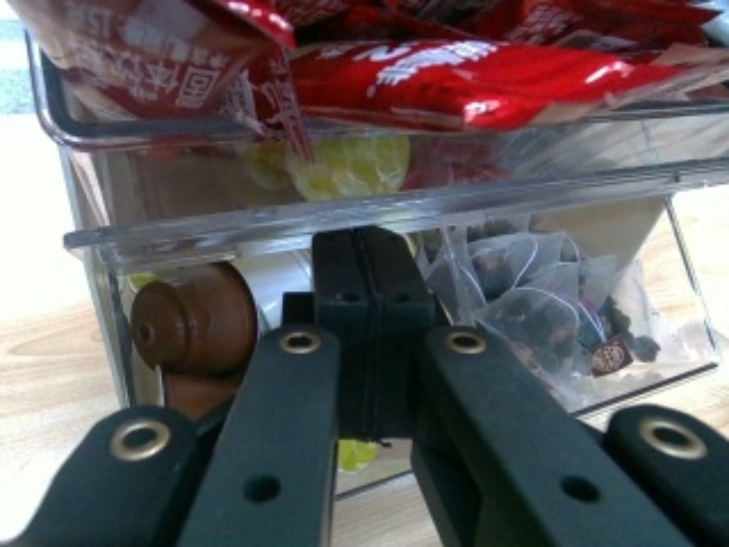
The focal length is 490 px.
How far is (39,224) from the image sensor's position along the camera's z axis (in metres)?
0.28

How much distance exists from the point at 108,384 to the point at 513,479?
0.782ft

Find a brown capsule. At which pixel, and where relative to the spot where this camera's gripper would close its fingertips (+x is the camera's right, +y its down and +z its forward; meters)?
(192,317), offset (-0.063, 0.010, 0.063)

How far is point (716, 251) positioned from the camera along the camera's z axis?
1.453 feet

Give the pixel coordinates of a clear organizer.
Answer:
(383,215)

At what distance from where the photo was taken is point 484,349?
0.259 feet

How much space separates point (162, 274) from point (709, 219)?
1.598 feet

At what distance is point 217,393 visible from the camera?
168 millimetres

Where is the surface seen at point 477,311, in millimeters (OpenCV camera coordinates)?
(49, 17, 224)

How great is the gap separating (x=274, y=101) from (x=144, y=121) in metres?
0.02

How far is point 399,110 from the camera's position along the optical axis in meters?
0.05

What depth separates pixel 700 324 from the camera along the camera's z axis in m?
0.38

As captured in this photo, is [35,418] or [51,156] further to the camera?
[51,156]

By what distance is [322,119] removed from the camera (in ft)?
0.22

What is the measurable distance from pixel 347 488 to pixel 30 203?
0.880ft

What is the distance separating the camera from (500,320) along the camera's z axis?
0.740 feet

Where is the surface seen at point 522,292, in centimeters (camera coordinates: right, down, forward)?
(7.1, 0.9, 23.1)

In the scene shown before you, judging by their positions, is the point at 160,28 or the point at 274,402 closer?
the point at 160,28

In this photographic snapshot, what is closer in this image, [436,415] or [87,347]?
[436,415]
